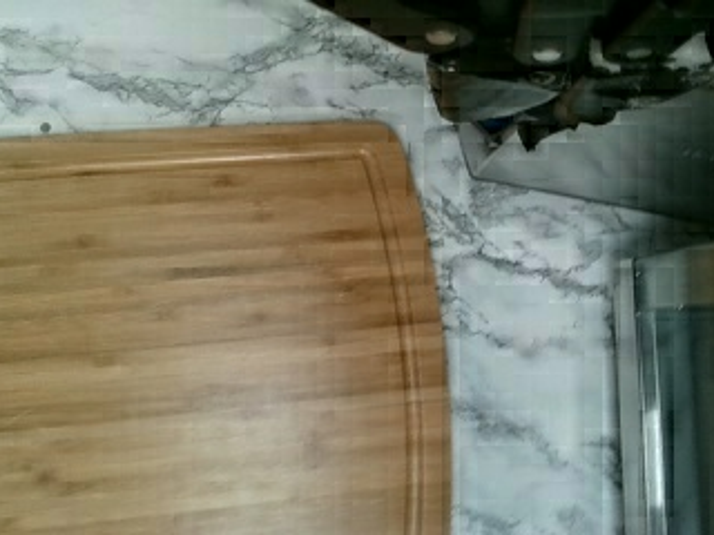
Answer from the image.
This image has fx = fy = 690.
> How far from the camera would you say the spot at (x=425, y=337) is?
39.5 centimetres
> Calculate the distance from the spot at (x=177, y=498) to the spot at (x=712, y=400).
29.5 centimetres
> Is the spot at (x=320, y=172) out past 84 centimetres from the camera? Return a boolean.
false
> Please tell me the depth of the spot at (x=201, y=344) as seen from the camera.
38.7 centimetres
